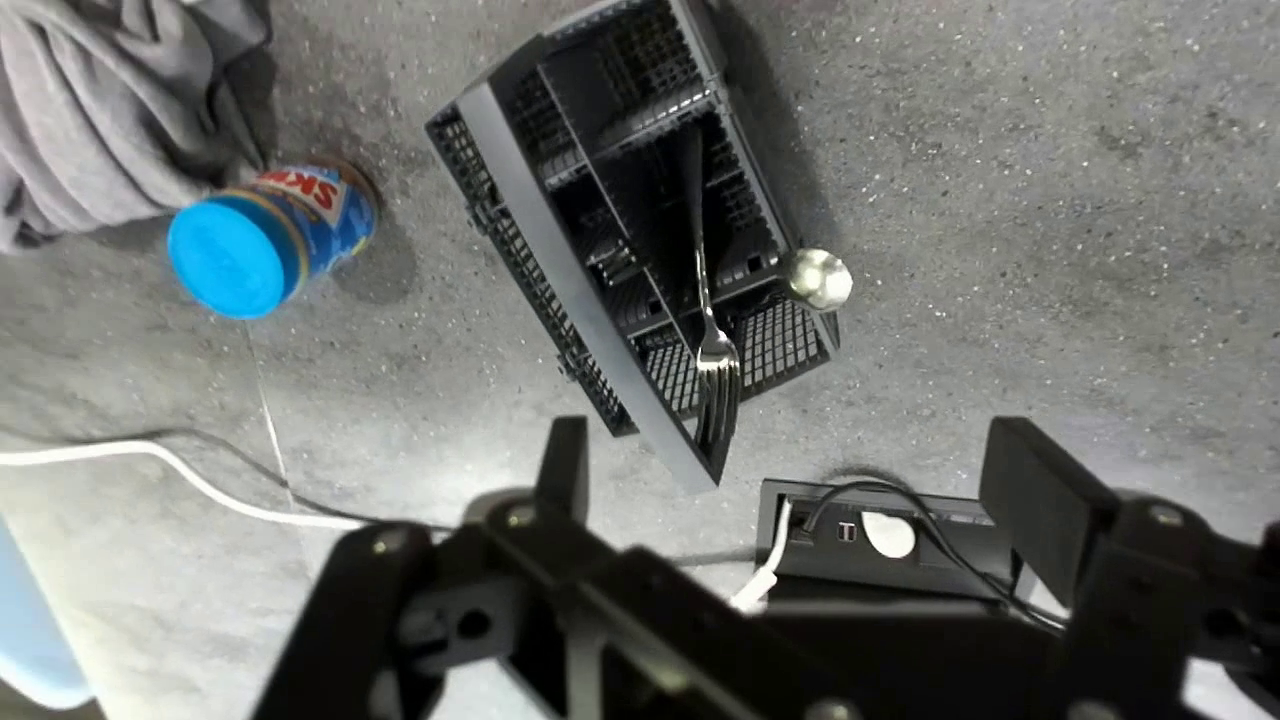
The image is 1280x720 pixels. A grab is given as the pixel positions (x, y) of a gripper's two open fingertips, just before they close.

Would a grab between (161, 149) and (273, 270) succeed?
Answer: No

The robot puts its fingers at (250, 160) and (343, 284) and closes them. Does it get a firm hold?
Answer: No

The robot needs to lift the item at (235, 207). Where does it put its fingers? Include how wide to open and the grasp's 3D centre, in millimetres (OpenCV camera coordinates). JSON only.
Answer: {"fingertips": [[209, 180], [301, 308]], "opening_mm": 90, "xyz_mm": [-239, -71, 453]}

